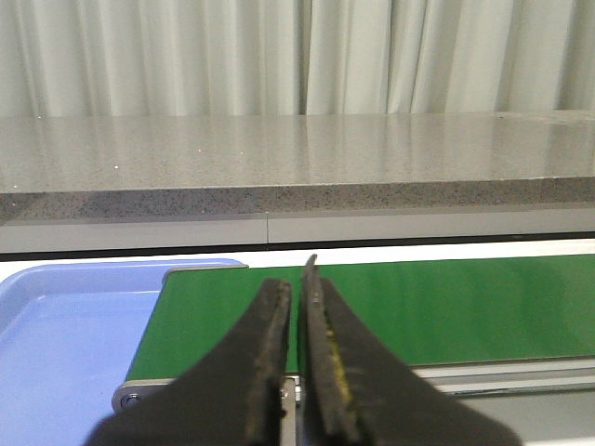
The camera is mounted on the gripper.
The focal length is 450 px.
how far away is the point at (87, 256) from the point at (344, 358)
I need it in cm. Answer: 62.0 centimetres
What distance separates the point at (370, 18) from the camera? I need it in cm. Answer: 112.1 centimetres
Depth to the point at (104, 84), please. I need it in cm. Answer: 112.3 centimetres
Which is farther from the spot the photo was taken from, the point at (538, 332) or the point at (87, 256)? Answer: The point at (87, 256)
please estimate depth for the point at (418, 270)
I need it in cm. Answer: 43.2 centimetres
